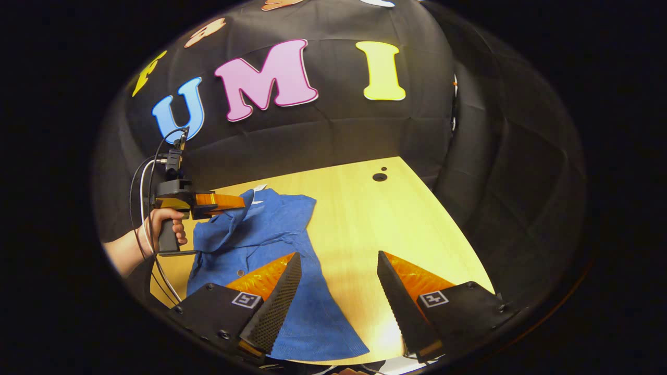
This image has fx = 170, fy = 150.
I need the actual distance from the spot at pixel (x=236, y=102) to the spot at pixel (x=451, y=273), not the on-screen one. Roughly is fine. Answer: 851 millimetres
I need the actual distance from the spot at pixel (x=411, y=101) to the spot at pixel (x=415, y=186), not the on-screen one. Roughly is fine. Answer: 372 millimetres
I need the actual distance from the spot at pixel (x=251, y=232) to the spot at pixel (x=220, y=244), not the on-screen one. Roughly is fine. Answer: 115 millimetres
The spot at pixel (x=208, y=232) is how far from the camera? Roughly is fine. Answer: 446 millimetres
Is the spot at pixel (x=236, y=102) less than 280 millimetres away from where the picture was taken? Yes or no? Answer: No
